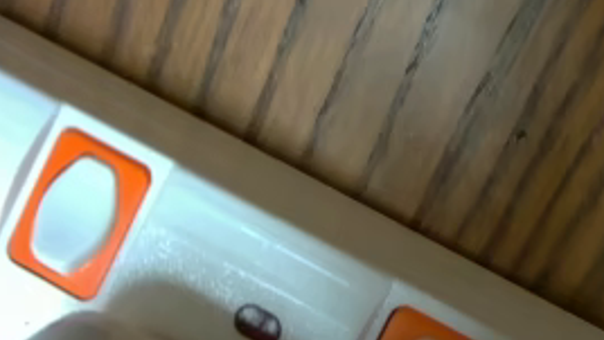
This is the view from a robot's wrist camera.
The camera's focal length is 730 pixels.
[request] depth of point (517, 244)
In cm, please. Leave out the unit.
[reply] 10.7
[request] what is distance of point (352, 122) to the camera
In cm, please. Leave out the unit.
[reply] 11.2
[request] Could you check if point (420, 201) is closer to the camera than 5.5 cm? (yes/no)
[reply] No
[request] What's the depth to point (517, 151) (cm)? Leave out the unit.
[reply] 10.3
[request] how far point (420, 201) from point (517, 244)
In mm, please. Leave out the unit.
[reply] 16
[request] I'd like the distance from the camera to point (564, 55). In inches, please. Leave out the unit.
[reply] 3.8
